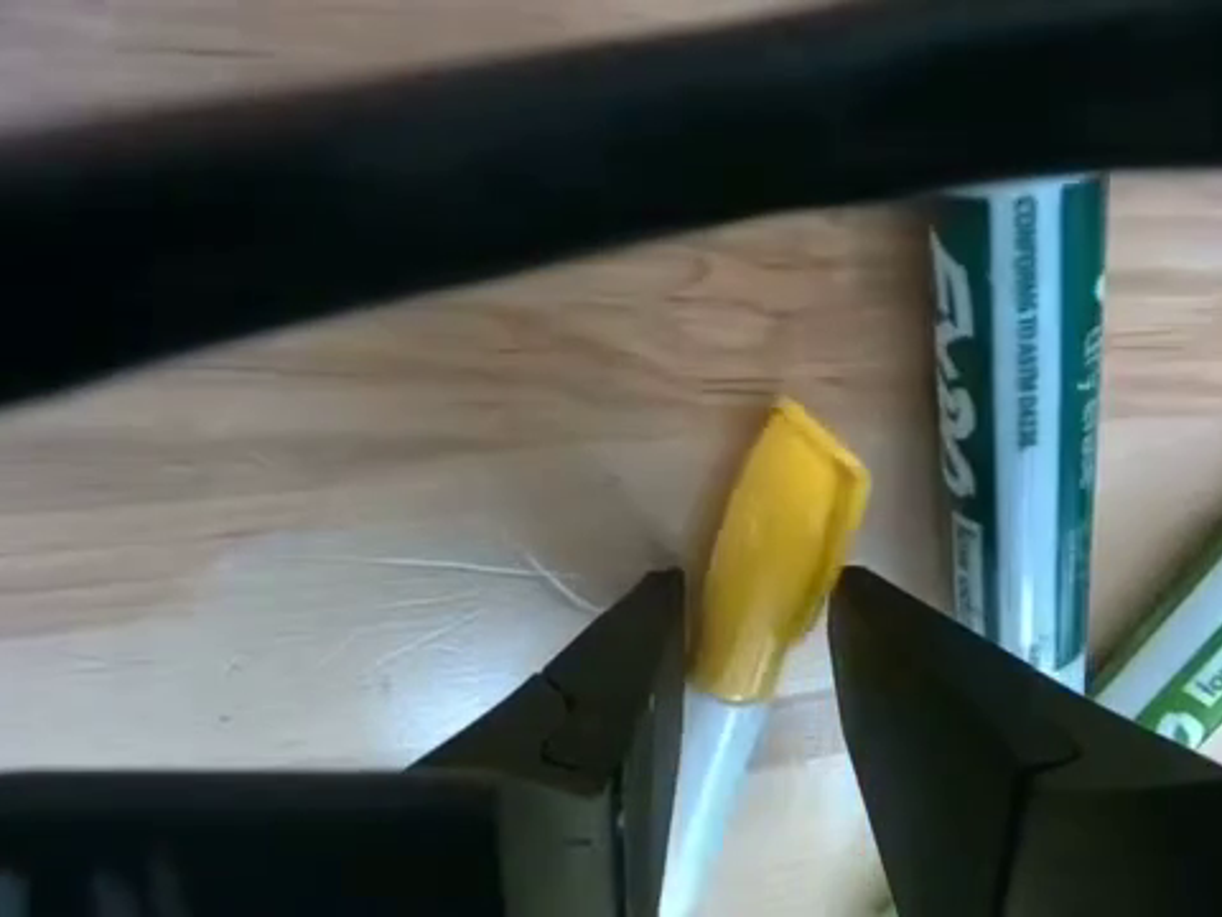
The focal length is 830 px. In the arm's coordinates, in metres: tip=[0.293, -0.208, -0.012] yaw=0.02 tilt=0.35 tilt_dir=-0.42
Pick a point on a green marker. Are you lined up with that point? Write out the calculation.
Green marker: at (1011, 383)
Spot straight below the gripper: (764, 609)
Offset right in the image: about 0.023 m
Offset up in the image: about 0.035 m
Image right, in the arm's axes = (cos(yaw), sin(yaw)) = (cos(0.02), sin(0.02)) = (1.000, 0.020)
Image up, in the arm's axes = (-sin(yaw), cos(yaw)) = (-0.020, 1.000)
Move = offset right * image right + offset up * image up = 0.023 * (1.000, 0.020) + 0.035 * (-0.020, 1.000) = (0.022, 0.035) m
Target = tip + move = (0.293, -0.208) + (0.022, 0.035) = (0.315, -0.173) m
Distance to move = sqrt(0.022^2 + 0.035^2) = 0.041 m
Lined up (within 0.02 m)? 0.041 >= 0.02, so no
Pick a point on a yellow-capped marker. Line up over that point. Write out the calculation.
Yellow-capped marker: at (765, 566)
Spot straight below the gripper: (764, 609)
Offset right in the image: about -0.002 m
Offset up in the image: about 0.011 m
Image right, in the arm's axes = (cos(yaw), sin(yaw)) = (cos(0.02), sin(0.02)) = (1.000, 0.020)
Image up, in the arm's axes = (-sin(yaw), cos(yaw)) = (-0.020, 1.000)
Move = offset right * image right + offset up * image up = -0.002 * (1.000, 0.020) + 0.011 * (-0.020, 1.000) = (-0.002, 0.011) m
Target = tip + move = (0.293, -0.208) + (-0.002, 0.011) = (0.291, -0.197) m
Distance to move = sqrt((-0.002)^2 + 0.011^2) = 0.011 m
Lined up before the move (within 0.02 m)? 0.011 < 0.02, so yes
